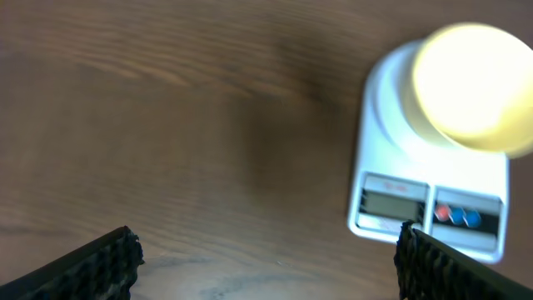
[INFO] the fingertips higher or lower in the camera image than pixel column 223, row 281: Higher.
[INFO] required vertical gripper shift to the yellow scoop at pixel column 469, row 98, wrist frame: Up 0.003 meters.
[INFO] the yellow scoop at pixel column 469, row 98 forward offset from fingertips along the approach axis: 0.185 meters.
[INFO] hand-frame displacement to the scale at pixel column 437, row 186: Right 0.169 meters; down 0.078 meters; forward 0.156 meters.
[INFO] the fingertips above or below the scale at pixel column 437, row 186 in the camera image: Below.
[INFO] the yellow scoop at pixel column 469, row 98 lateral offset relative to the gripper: Right 0.194 meters.
